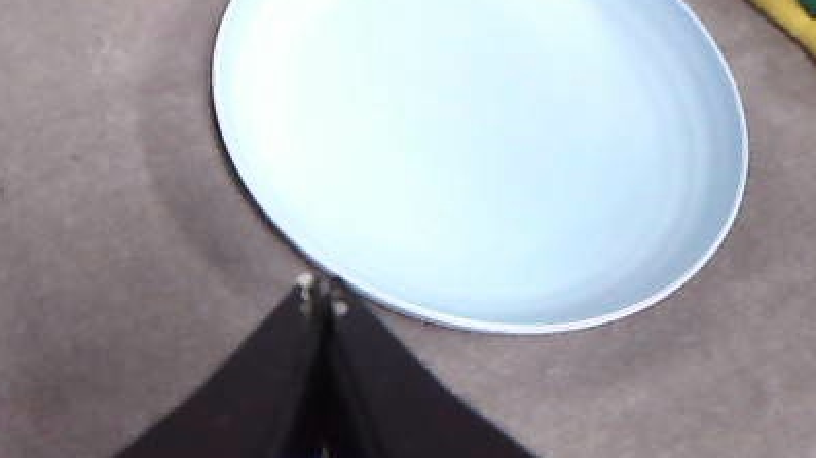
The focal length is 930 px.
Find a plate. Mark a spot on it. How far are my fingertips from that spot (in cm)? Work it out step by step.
Where the fingertips would meet: at (329, 344), depth: about 12.3 cm
Plate: at (473, 107), depth: about 37.2 cm
Forward = object depth - fingertip depth = 37.2 - 12.3 = 24.9 cm
Right of the fingertips: about 6.0 cm
Down from the fingertips: about -3.5 cm
Straight-line distance = sqrt(forward^2 + right^2 + down^2) = sqrt(24.9^2 + 6.0^2 + (-3.5)^2) = 25.9 cm
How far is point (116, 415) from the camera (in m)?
0.294
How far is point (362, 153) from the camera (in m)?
0.355
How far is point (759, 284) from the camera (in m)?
0.347
